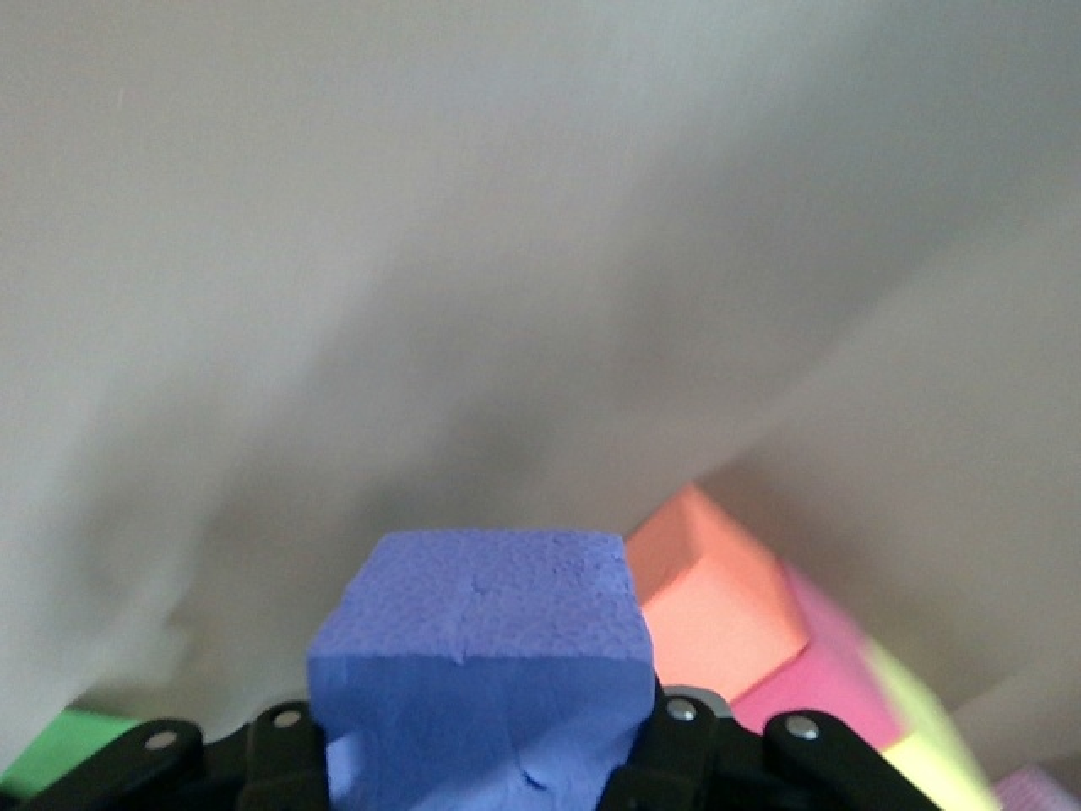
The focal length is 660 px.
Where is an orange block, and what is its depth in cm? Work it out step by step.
Pixel: (718, 607)
Endpoints: (669, 500), (748, 689)
Size in the image = sqrt((748 - 669)^2 + (689 - 500)^2) = 205 px
Real size ≈ 8.4 cm
Depth = focal length * real size / size in the image = 660 * 8.4 / 205 = 27.0 cm
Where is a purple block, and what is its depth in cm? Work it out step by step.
Pixel: (482, 659)
Endpoints: (309, 670), (652, 670)
Size in the image = 652 - 309 = 343 px
Real size ≈ 5.6 cm
Depth = focal length * real size / size in the image = 660 * 5.6 / 343 = 10.8 cm
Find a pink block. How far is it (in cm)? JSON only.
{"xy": [828, 680], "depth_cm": 25.6}
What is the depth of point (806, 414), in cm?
28.4
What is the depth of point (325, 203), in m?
0.27
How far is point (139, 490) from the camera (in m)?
0.33
